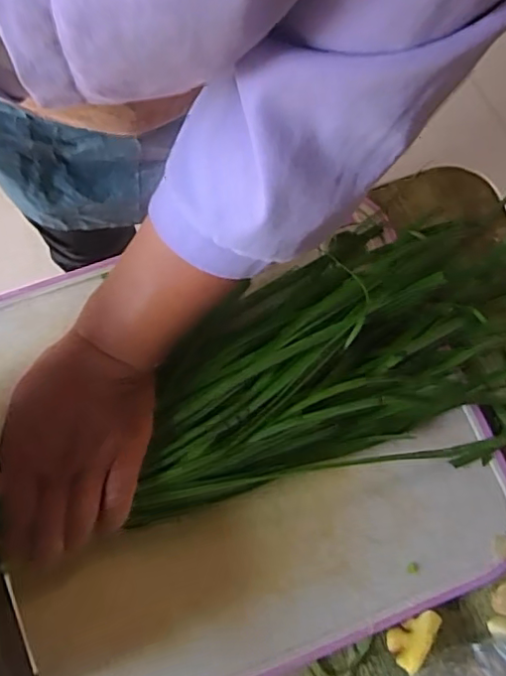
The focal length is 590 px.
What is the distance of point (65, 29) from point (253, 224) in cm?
10.8

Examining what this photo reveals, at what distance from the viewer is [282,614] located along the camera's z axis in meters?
0.35

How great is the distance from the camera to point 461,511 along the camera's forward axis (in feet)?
1.19

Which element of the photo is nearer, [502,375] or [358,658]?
[358,658]

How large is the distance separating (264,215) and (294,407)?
0.463 ft

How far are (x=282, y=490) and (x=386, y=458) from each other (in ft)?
0.22

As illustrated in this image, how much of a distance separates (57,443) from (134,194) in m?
0.31

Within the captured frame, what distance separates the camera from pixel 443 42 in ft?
0.59

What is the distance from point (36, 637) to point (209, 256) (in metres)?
0.24

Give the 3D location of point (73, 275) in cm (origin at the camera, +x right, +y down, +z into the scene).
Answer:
(-12.1, -4.3, 39.7)

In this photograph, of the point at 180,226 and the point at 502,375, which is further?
the point at 502,375

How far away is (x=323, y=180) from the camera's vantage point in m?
0.24

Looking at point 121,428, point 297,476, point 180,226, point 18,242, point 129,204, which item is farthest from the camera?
point 18,242

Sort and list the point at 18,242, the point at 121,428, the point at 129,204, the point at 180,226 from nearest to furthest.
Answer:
the point at 180,226
the point at 121,428
the point at 129,204
the point at 18,242

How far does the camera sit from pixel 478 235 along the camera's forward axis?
0.41 m

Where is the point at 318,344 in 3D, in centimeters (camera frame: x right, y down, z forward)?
(4.0, 0.4, 36.2)

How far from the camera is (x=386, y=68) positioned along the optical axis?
188 mm

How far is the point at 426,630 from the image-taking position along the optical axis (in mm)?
341

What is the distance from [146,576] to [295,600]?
0.09 metres

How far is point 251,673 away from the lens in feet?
1.13

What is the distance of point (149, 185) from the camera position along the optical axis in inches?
21.89

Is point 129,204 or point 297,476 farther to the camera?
point 129,204

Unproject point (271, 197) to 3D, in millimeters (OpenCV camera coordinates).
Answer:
(7, -57, 236)
